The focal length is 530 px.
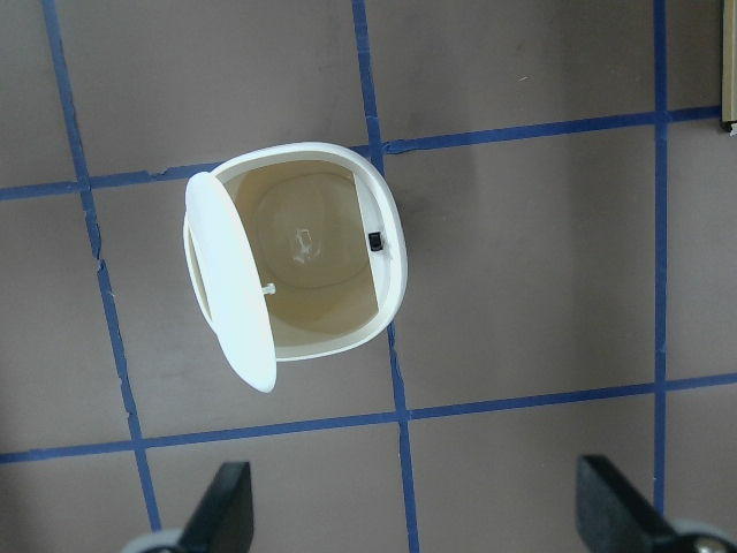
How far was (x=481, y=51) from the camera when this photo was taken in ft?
1.394

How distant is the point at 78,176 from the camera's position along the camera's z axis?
43.8 cm

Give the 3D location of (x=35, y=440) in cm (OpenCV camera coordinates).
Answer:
(-31.4, 15.5, 48.8)

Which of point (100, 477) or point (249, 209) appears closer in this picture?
point (249, 209)

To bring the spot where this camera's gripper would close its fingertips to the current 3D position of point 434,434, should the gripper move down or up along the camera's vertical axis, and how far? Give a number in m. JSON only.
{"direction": "down", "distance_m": 0.090}

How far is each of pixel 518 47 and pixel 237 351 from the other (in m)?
0.321

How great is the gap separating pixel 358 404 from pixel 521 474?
0.556ft

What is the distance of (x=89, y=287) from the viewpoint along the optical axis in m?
0.457

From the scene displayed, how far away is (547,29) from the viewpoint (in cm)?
42.2

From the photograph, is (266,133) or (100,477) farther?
(100,477)

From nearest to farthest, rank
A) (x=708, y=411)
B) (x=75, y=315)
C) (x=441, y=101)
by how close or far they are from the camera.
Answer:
1. (x=441, y=101)
2. (x=75, y=315)
3. (x=708, y=411)

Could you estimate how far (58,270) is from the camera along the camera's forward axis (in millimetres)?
452

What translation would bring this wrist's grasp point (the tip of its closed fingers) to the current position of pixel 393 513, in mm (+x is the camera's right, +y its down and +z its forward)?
(6, 171, 351)

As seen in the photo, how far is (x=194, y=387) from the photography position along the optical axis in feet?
1.576

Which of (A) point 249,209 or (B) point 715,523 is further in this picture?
(B) point 715,523

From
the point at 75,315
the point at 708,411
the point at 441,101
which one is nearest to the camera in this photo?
the point at 441,101

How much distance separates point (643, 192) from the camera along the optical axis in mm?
451

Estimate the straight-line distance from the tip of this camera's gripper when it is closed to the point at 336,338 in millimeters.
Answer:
181

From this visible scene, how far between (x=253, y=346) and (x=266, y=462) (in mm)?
264

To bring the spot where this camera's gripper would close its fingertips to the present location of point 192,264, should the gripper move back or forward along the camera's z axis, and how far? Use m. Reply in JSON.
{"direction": "forward", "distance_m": 0.160}

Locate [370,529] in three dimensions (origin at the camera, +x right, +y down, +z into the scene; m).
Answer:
(-0.005, 0.248, 0.514)

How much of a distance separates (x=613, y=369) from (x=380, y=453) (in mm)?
227

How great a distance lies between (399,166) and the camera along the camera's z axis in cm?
44.2

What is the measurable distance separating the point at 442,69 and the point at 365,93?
0.212 ft

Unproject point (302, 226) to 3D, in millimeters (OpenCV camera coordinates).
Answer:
(-61, -39, 447)

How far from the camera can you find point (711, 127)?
0.440 meters

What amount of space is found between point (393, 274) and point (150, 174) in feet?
0.798
